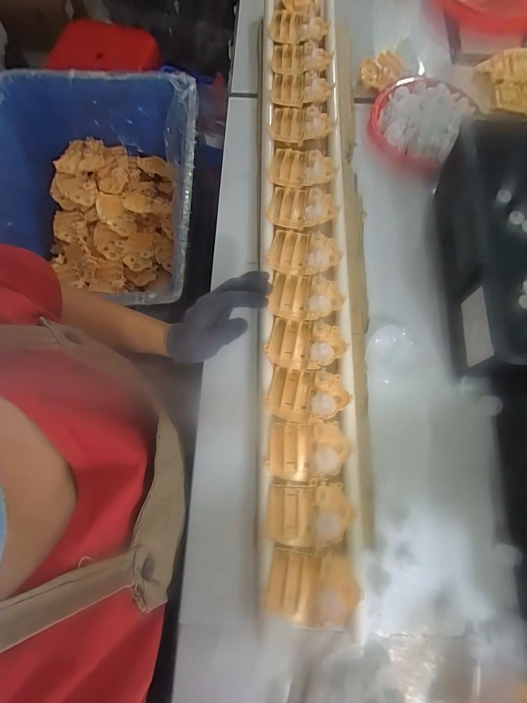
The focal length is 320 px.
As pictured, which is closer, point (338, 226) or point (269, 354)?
point (269, 354)

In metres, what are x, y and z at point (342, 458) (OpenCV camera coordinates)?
(0.094, 0.133, 0.369)

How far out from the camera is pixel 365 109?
2.036 ft

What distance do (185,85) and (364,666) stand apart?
1.040 meters

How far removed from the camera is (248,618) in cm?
32.6

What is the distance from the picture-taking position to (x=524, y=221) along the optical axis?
1.732 ft

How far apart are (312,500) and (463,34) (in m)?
0.951

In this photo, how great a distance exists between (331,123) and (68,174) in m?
0.593

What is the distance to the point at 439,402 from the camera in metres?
0.434

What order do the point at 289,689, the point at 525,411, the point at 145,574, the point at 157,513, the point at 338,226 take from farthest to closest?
the point at 338,226 → the point at 525,411 → the point at 289,689 → the point at 157,513 → the point at 145,574

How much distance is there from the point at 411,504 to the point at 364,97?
68.7cm

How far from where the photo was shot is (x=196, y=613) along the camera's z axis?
0.336 metres

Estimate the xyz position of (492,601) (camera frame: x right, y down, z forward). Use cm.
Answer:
(26.5, 29.4, 33.9)

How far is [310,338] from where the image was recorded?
43.0 centimetres

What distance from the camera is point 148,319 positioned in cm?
43.3

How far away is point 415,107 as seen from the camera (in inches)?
22.74

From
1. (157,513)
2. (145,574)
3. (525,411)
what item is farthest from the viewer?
(525,411)

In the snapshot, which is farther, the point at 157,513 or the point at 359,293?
the point at 359,293

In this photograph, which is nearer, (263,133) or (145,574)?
(145,574)

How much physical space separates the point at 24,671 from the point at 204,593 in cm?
25.6

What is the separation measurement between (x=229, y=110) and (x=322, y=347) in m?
0.505

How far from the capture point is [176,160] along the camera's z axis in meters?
0.804

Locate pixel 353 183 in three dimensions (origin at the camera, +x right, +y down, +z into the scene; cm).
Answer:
(14.6, -26.3, 55.3)
